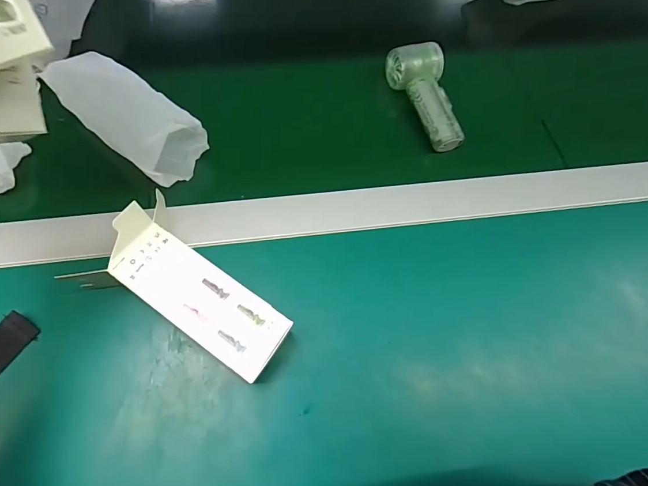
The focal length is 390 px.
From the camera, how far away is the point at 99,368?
0.278 metres

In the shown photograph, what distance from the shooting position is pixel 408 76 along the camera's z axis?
38.9cm

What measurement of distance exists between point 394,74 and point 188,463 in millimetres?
380

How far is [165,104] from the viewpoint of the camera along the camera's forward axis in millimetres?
309

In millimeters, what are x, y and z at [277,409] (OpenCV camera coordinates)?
(-36, 117, 289)

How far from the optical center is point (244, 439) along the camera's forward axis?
27.5cm

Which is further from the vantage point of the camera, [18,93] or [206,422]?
[206,422]

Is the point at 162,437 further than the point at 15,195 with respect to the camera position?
No

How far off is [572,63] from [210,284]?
3.398 feet

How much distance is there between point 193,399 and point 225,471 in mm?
49

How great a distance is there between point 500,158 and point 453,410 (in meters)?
0.303

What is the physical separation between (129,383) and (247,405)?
8.7 centimetres

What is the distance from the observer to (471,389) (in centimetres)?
31.2

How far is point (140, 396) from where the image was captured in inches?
10.81

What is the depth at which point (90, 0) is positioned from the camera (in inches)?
15.14

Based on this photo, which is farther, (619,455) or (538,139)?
(538,139)

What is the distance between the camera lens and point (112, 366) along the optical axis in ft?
0.916

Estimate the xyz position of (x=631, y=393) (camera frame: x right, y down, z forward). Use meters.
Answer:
(0.229, 0.111, 0.340)

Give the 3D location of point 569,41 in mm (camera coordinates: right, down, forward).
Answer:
(560, -473, 940)

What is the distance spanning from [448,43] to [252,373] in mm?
527

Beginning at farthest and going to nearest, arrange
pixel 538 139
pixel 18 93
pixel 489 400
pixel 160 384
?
pixel 538 139
pixel 489 400
pixel 160 384
pixel 18 93

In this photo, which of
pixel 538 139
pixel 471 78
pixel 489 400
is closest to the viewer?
pixel 489 400

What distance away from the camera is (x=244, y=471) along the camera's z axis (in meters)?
0.269
